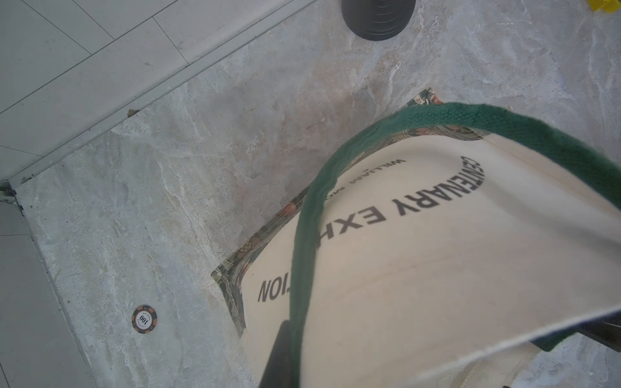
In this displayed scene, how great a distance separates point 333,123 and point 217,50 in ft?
0.737

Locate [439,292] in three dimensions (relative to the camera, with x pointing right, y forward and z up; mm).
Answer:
(41, 64, -25)

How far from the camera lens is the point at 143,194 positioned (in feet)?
1.144

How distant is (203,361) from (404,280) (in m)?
0.377

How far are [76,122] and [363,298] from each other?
1.650 feet

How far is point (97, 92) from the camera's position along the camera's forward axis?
0.333 meters

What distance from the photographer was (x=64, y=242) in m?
0.349

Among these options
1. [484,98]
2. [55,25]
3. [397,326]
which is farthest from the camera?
[484,98]

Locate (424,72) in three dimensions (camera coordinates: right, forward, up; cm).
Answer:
(19.5, 34.3, 19.5)

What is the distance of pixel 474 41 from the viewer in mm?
344

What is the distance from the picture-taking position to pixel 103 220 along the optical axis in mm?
349

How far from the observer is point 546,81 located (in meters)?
0.337

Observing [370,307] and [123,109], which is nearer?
[370,307]

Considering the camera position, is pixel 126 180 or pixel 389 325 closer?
pixel 389 325

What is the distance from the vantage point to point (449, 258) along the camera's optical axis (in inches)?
2.76

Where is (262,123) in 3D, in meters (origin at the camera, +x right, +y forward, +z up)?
(-0.063, 0.348, 0.120)

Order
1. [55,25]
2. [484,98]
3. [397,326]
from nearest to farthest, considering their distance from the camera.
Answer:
[397,326], [55,25], [484,98]

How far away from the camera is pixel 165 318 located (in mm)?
336

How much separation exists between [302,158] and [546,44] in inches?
16.53

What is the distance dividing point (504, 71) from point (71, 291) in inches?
29.89

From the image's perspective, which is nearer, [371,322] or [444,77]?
[371,322]

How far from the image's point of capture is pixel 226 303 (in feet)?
1.098

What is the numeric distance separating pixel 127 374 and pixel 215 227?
25.0 cm
